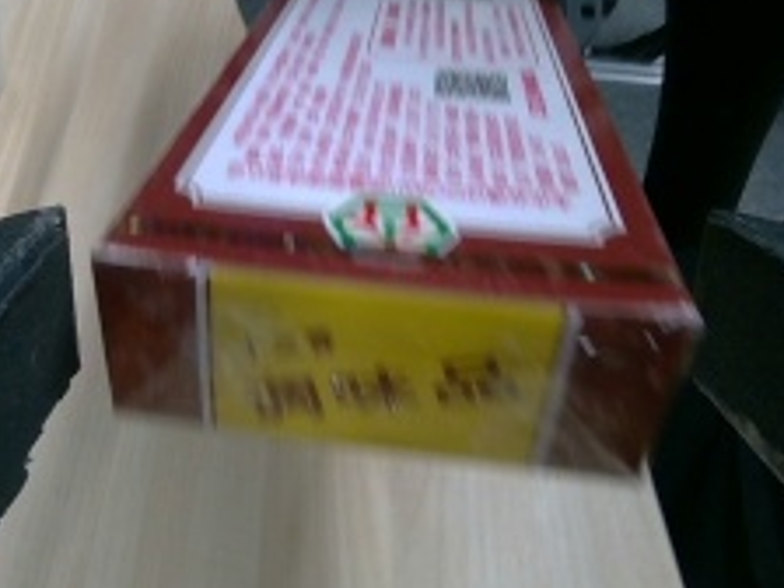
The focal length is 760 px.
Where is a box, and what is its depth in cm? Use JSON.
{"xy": [390, 281], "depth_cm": 7.8}
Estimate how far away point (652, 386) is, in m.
0.076
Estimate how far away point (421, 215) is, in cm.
8.9
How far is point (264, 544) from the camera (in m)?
0.190
